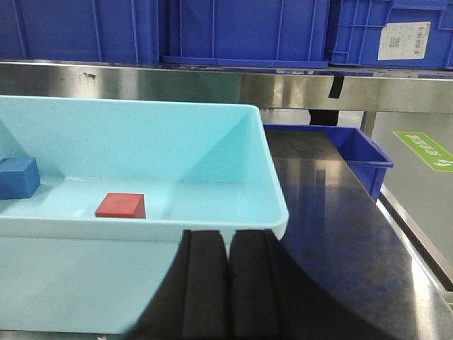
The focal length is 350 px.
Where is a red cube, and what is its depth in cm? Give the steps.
Location: (120, 205)
Endpoints: (100, 204), (145, 206)
Size in pixels = sqrt((145 - 100)^2 + (206 - 204)^2) = 45 px
True size: about 4.1 cm
Distance from the camera = focal length * true size / size in pixels = 350 * 4.1 / 45 = 31.9 cm
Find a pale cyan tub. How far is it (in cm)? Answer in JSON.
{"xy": [71, 283], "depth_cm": 21.6}
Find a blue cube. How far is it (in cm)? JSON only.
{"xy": [18, 177], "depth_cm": 37.7}
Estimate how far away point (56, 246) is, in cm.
20.1
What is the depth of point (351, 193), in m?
0.44
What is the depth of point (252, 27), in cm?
72.3
